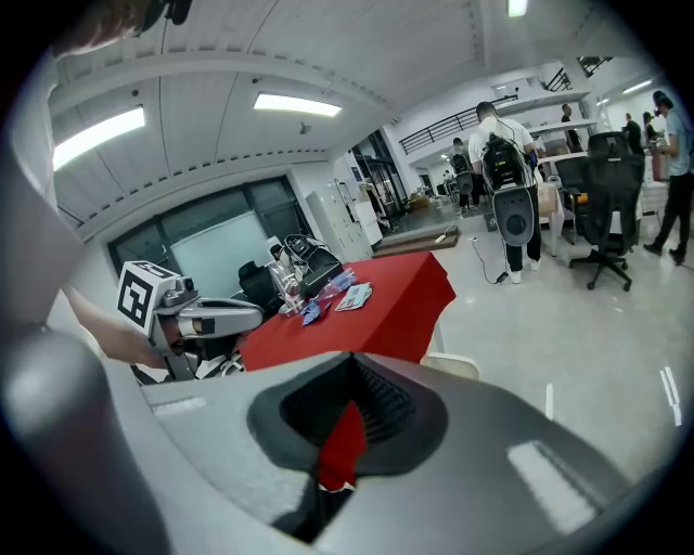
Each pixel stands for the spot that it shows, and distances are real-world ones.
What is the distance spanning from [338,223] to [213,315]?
10.730ft

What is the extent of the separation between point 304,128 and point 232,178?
1558 millimetres

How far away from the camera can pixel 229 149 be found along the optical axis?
1.834m

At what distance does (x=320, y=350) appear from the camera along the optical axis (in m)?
0.403

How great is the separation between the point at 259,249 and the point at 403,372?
3.369 meters

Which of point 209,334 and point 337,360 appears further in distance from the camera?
point 209,334

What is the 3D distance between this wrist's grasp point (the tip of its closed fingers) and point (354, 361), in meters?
0.014

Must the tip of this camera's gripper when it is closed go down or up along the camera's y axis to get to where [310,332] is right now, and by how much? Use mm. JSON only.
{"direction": "down", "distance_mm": 145}

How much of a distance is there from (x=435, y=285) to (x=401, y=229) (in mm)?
3846

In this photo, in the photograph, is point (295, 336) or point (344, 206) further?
point (344, 206)

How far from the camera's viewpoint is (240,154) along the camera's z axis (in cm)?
213.1

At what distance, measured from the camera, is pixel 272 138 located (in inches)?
86.23

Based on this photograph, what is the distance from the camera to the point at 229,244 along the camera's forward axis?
8.297 feet

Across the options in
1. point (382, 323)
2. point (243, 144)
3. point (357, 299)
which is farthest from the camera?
point (243, 144)

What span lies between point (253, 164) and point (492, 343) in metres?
4.070

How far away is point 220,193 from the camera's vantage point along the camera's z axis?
95.77 inches

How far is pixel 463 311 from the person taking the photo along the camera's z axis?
1.246 metres

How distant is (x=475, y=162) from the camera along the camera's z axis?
1073mm

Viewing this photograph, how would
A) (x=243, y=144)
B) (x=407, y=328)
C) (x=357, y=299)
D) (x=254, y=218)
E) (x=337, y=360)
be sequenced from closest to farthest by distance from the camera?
(x=337, y=360) < (x=407, y=328) < (x=357, y=299) < (x=243, y=144) < (x=254, y=218)

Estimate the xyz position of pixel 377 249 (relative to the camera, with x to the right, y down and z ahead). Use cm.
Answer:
(66.3, -53.7, 390.0)

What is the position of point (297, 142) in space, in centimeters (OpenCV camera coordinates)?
(-106.1, -260.2, 269.1)

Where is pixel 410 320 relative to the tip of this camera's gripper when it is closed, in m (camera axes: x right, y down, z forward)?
(0.200, 0.103, 0.390)

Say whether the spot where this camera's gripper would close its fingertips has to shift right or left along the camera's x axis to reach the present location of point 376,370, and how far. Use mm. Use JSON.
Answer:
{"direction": "right", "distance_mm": 21}

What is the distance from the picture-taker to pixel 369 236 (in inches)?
146.70

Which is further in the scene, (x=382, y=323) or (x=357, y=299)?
(x=357, y=299)

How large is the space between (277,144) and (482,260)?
3.847 metres

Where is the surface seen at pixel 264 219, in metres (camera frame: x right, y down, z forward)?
(-1.718, -1.044, 2.945)
